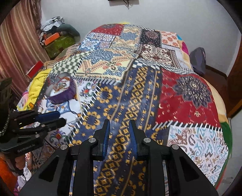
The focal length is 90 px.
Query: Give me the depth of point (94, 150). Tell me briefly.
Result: Depth: 2.7 in.
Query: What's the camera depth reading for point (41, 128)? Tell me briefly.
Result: Maybe 4.3 in.
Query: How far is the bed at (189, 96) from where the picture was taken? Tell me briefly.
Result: About 5.9 in from the camera.
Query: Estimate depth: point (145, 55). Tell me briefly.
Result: Somewhere near 17.1 in.
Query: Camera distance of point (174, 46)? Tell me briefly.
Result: Around 17.7 in.
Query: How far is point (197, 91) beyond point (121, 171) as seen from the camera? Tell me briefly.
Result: About 1.1 in further away.
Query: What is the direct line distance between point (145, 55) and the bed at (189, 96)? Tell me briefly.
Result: I get 14.3 in.
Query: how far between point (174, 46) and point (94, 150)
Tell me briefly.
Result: I get 26.2 in.
